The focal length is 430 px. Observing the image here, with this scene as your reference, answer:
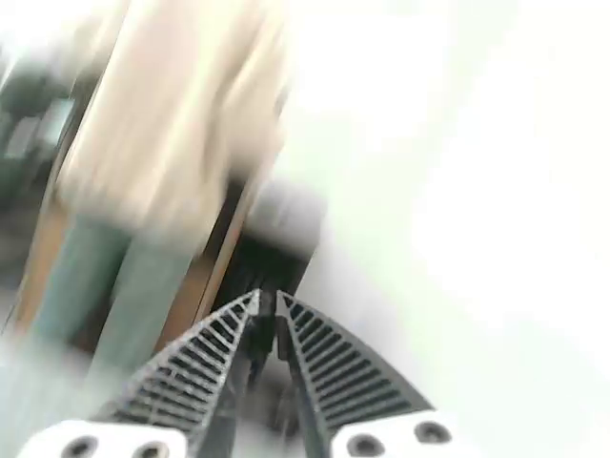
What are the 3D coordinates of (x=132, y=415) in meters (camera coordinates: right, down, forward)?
(-0.031, 0.035, 0.081)

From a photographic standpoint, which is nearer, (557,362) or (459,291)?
(557,362)

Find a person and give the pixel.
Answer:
[163, 162]

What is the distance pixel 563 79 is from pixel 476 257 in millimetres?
505

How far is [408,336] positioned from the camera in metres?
1.258

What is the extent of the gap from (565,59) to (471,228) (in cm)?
49.6

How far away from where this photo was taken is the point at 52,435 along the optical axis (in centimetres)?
7.2

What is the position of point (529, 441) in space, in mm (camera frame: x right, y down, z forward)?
(400, 378, 756)

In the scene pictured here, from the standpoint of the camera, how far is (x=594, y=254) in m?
0.857

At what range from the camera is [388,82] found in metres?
1.584

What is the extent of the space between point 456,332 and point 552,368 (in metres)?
0.300

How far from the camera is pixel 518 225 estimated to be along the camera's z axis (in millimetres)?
1057

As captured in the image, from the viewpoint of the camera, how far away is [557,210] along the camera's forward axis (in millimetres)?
981

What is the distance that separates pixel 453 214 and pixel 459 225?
55 millimetres

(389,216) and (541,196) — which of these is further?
(389,216)

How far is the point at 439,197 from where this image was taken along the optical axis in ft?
4.460

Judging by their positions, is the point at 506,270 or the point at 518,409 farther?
the point at 506,270

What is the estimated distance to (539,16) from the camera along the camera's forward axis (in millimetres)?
1239
